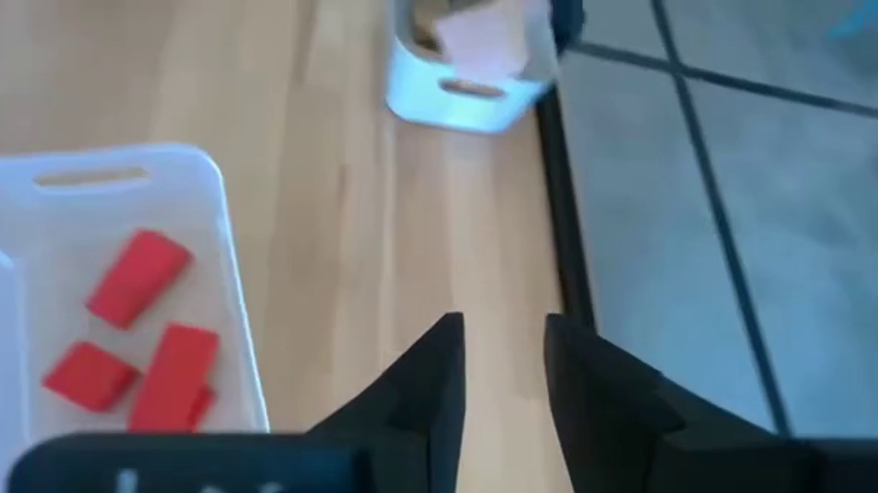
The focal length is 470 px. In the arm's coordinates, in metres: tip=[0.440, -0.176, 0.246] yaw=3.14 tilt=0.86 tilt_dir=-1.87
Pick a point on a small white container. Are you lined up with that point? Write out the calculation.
Small white container: at (62, 224)
Spot straight below the gripper: (355, 440)
Gap right in the image ≈ -0.202 m
Gap up in the image ≈ 0.121 m
Image right, in the arm's axes = (cos(yaw), sin(yaw)) = (cos(3.14), sin(3.14)) = (-1.000, 0.002)
Image up, in the arm's axes = (-sin(yaw), cos(yaw)) = (-0.002, -1.000)
Move = gap right * image right + gap up * image up = -0.202 * (-1.000, 0.002) + 0.121 * (-0.002, -1.000) = (0.202, -0.121) m
New position = tip + move = (0.440, -0.176) + (0.202, -0.121) = (0.642, -0.297) m
Distance to move = sqrt(0.202^2 + (-0.121)^2) = 0.235 m
Lined up (within 0.02 m)? 0.235 >= 0.02, so no
